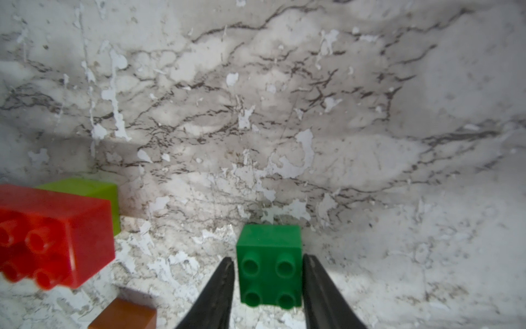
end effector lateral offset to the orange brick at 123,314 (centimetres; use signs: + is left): 9.2
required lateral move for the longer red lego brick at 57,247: left
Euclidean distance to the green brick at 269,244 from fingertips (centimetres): 1.9
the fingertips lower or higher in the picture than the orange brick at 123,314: higher
